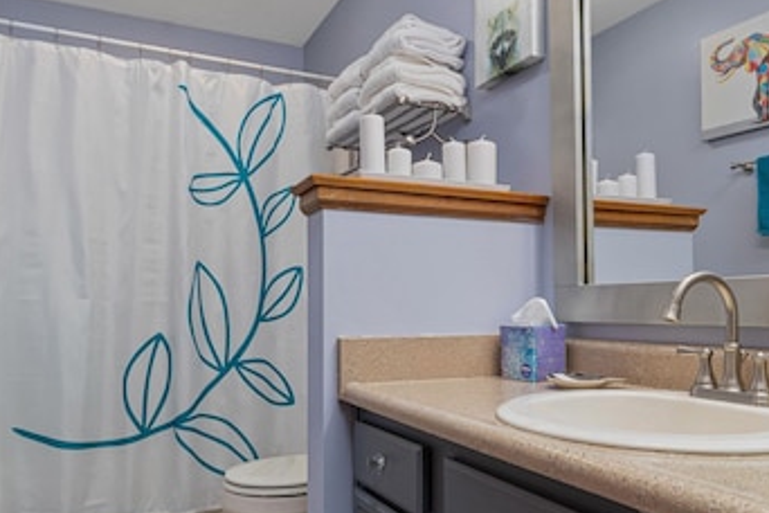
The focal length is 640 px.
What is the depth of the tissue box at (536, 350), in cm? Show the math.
Endpoints: (499, 353), (566, 353)
Physical size ≈ 14.9 cm
Apparent size = 566 - 499 = 67 px
Distance from the camera = focal length · physical size / apparent size = 640 · 14.9 / 67 = 142.3 cm
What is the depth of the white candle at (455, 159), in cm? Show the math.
Endpoints: (453, 139), (455, 183)
Physical size ≈ 11.8 cm
Apparent size = √((455 - 453)² + (183 - 139)²) = 44 px
Distance from the camera = focal length · physical size / apparent size = 640 · 11.8 / 44 = 171.6 cm
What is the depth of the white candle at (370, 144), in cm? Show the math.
Endpoints: (371, 113), (372, 175)
Physical size ≈ 16.8 cm
Apparent size = √((372 - 371)² + (175 - 113)²) = 62 px
Distance from the camera = focal length · physical size / apparent size = 640 · 16.8 / 62 = 173.4 cm
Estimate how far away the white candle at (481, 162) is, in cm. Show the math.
Endpoints: (481, 138), (481, 185)
Physical size ≈ 12.4 cm
Apparent size = 185 - 138 = 47 px
Distance from the camera = focal length · physical size / apparent size = 640 · 12.4 / 47 = 168.9 cm
